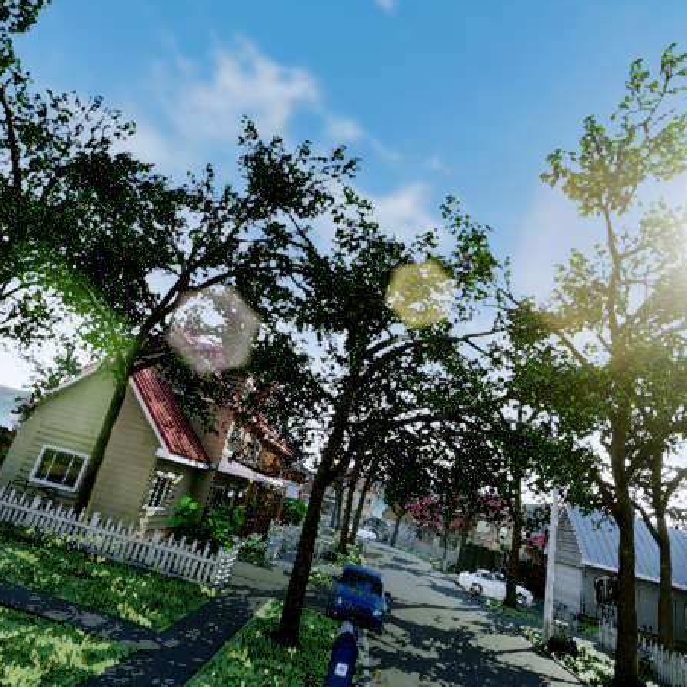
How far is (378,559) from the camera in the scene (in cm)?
4010

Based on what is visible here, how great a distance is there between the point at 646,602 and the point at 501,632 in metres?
14.6

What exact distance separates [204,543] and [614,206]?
52.2ft

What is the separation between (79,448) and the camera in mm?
19354

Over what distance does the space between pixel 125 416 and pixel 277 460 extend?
30296mm

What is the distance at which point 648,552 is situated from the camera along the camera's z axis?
104 ft

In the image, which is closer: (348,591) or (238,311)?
(348,591)

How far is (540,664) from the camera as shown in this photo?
17.0m

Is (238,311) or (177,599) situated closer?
(177,599)

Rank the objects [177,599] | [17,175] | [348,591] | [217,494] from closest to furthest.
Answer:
[177,599] → [348,591] → [217,494] → [17,175]

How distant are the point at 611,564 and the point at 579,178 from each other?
26.8 m

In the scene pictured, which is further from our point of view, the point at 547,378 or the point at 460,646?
the point at 460,646

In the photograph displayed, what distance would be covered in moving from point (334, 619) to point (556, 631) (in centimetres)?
1050

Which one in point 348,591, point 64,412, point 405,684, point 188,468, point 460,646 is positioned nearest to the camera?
point 405,684

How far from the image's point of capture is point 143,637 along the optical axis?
31.7 feet

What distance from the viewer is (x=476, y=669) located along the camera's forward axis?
14141 millimetres

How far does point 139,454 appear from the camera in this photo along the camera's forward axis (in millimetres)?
19211

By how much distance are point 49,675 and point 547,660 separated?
55.5 feet

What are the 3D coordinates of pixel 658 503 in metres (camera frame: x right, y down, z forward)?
(15.12, 7.62, 24.47)

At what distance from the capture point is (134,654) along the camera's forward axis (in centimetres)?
883

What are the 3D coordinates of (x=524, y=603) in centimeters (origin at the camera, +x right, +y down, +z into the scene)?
(1190, 1709, 3385)

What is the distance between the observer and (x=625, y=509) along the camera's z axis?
58.5ft

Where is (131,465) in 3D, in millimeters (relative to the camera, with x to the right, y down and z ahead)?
(-8251, 4682, 19091)
